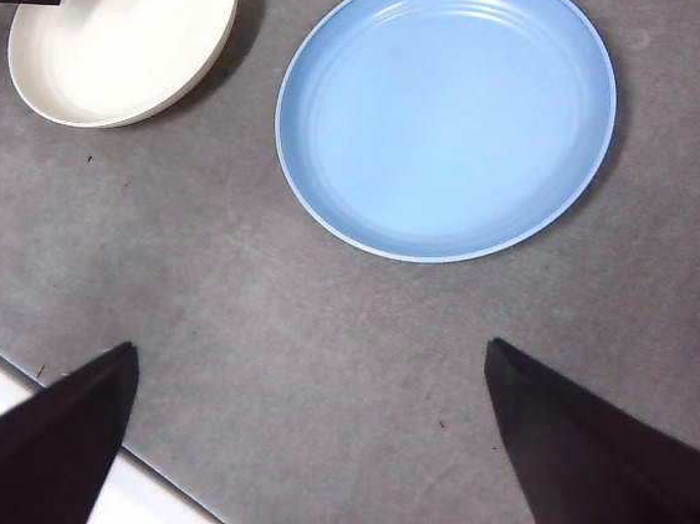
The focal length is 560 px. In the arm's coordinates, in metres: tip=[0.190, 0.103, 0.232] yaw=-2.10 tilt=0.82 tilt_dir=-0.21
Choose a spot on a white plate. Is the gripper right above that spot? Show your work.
White plate: pixel (128, 27)
Going straight down, the gripper lands at: (431, 419)
Offset right in the image ≈ -0.213 m
Offset up in the image ≈ 0.296 m
Image right, in the arm's axes = (cos(yaw), sin(yaw)) = (cos(-2.10), sin(-2.10)) = (-0.505, -0.863)
Image up, in the arm's axes = (-sin(yaw), cos(yaw)) = (0.863, -0.505)
Move = offset right × image right + offset up × image up = -0.213 × (-0.505, -0.863) + 0.296 × (0.863, -0.505) = (0.363, 0.034) m
New position = tip + move = (0.190, 0.103) + (0.363, 0.034) = (0.553, 0.137) m
Length of the move = √(0.363² + 0.034²) = 0.365 m
Lined up (within 0.02 m)? 0.365 ≥ 0.02, so no
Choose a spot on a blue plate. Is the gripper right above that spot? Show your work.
Blue plate: pixel (445, 108)
Going straight down, the gripper lands at: (431, 419)
Offset right in the image ≈ 0.024 m
Offset up in the image ≈ 0.187 m
Image right, in the arm's axes = (cos(yaw), sin(yaw)) = (cos(-2.10), sin(-2.10)) = (-0.505, -0.863)
Image up, in the arm's axes = (-sin(yaw), cos(yaw)) = (0.863, -0.505)
Move = offset right × image right + offset up × image up = 0.024 × (-0.505, -0.863) + 0.187 × (0.863, -0.505) = (0.149, -0.115) m
New position = tip + move = (0.190, 0.103) + (0.149, -0.115) = (0.339, -0.012) m
Length of the move = √(0.149² + (-0.115)²) = 0.188 m
Lined up (within 0.02 m)? 0.188 ≥ 0.02, so no
